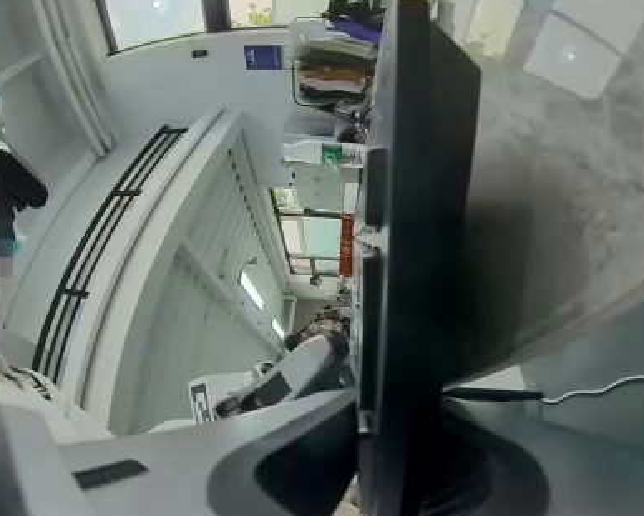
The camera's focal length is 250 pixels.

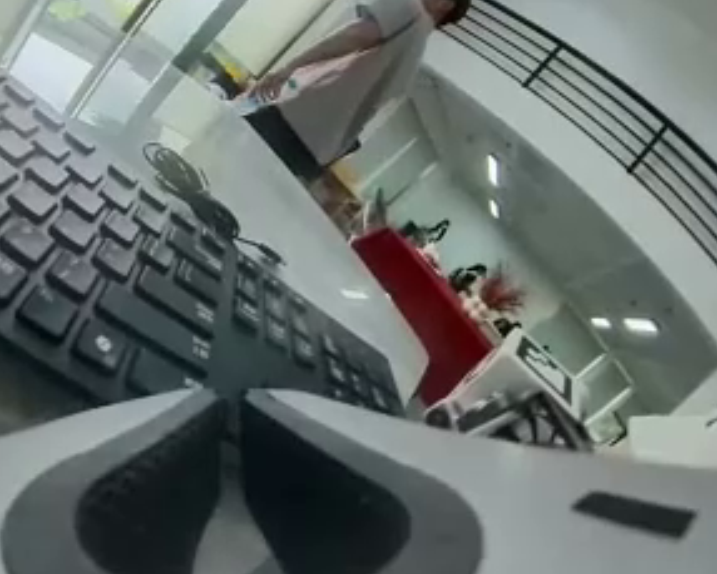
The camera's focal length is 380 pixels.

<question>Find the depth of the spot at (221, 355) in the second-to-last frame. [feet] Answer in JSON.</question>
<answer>{"result_ft": 11.9}</answer>
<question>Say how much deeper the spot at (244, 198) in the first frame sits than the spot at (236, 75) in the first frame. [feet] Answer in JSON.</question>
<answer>{"result_ft": 5.1}</answer>
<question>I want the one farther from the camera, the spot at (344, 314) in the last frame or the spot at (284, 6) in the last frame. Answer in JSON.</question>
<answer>{"result": "spot at (284, 6) in the last frame"}</answer>
